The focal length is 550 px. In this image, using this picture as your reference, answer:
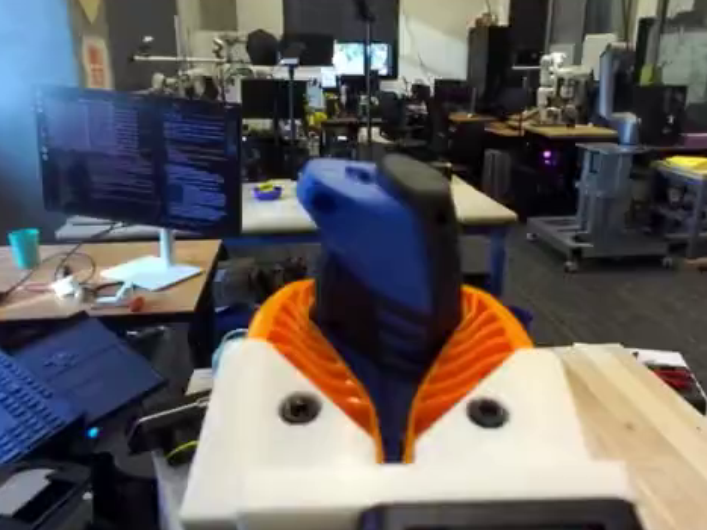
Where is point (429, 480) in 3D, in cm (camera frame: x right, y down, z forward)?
(1.3, 3.8, 9.7)

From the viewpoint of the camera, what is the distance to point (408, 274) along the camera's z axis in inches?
6.29

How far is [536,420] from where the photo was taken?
0.371ft

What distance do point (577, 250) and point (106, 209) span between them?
3.43 m

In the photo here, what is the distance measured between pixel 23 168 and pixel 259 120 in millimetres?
1864

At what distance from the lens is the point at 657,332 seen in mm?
3074

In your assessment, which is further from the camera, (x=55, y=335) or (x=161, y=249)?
(x=161, y=249)

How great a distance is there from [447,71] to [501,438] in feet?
21.03

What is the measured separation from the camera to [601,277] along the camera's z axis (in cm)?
386.2

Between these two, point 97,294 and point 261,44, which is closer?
point 97,294

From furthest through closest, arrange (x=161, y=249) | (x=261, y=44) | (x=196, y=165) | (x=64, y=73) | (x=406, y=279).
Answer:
(x=261, y=44), (x=64, y=73), (x=161, y=249), (x=196, y=165), (x=406, y=279)

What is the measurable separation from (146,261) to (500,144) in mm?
4188

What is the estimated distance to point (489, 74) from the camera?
223.18 inches

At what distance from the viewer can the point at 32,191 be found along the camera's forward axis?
3149 mm

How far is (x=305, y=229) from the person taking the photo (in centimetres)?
228.8

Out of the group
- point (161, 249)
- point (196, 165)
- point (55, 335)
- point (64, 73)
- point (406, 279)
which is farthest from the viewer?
point (64, 73)

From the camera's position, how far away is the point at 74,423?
837mm

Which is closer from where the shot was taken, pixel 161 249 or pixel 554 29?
pixel 161 249

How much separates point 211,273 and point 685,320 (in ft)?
9.20

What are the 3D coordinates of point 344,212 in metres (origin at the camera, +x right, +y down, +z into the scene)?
(-0.003, -0.015, 0.163)

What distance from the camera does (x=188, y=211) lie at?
1.58 meters

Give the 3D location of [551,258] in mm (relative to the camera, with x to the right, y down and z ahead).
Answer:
(1552, -54, 4273)

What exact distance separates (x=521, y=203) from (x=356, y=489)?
534.7cm
